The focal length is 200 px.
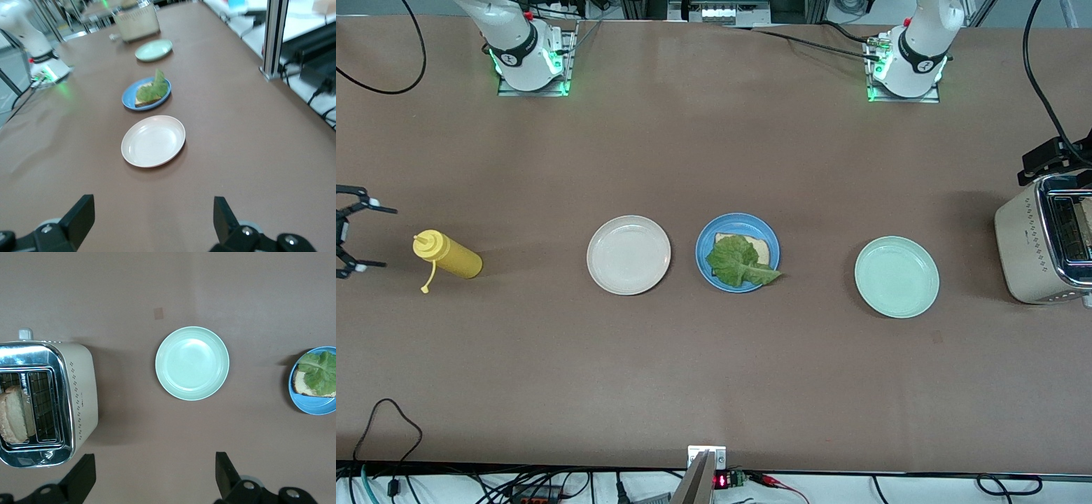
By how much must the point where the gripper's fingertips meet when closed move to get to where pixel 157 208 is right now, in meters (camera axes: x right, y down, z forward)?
(-0.016, 0.131, 0.309)

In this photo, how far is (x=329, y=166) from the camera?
0.445 metres

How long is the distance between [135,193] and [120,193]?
4.0cm

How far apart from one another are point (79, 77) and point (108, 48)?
0.329m

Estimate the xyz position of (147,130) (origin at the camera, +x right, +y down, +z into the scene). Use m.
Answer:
(-0.071, 0.012, 0.661)

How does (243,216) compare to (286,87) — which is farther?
(286,87)

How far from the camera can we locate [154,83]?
2.595 feet

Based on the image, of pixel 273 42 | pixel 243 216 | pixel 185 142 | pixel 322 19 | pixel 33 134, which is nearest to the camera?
pixel 243 216

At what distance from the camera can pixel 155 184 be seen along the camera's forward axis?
519 millimetres

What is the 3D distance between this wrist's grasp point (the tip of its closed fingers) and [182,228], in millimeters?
310

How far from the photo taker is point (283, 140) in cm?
52.0

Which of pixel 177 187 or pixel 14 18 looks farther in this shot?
pixel 14 18

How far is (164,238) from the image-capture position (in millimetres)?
422

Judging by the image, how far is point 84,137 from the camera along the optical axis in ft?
2.387

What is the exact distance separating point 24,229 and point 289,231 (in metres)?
0.622

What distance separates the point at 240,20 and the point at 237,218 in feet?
3.492

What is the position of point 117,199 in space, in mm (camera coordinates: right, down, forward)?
(-133, 185, 518)

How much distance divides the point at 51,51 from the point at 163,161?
3.115ft

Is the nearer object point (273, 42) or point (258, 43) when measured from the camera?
point (273, 42)

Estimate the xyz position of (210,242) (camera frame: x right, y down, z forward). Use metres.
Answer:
(0.081, 0.228, 0.398)

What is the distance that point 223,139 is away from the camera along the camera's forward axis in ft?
1.872

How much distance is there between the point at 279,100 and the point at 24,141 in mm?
943

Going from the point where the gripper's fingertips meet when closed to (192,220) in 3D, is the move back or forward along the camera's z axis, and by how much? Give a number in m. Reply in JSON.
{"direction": "forward", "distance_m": 0.271}

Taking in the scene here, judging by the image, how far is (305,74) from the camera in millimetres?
639

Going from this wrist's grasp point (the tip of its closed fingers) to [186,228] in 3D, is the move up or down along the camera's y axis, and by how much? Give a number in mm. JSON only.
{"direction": "down", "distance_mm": 155}

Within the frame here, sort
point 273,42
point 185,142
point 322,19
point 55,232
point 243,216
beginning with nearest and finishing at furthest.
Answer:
point 55,232
point 243,216
point 185,142
point 273,42
point 322,19

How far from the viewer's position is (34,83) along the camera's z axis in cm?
111.6
